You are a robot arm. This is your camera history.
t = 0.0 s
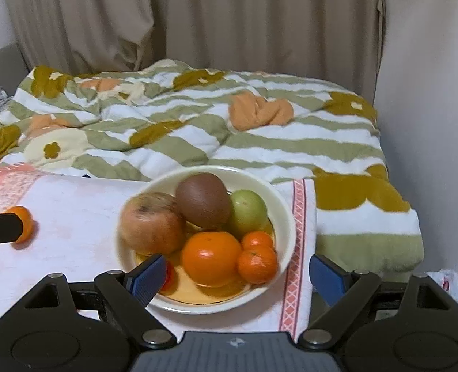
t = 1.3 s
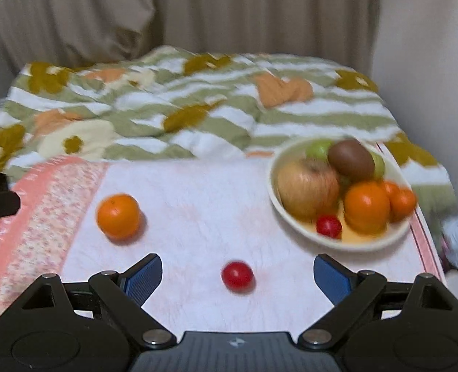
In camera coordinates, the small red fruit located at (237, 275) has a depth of 25 cm.
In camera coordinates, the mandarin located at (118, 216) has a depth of 30 cm.
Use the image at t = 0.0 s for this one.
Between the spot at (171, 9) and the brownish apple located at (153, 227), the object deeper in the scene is the spot at (171, 9).
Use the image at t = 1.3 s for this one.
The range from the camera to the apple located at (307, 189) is 28 cm.
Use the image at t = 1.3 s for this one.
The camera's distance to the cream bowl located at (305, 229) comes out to 27 cm.
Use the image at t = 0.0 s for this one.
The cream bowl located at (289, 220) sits 28 cm from the camera.
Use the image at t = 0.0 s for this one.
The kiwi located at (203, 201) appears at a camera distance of 25 cm.
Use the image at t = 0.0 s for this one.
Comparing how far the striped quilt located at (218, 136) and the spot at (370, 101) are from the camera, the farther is the spot at (370, 101).
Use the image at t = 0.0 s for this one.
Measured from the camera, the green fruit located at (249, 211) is 28 cm away.
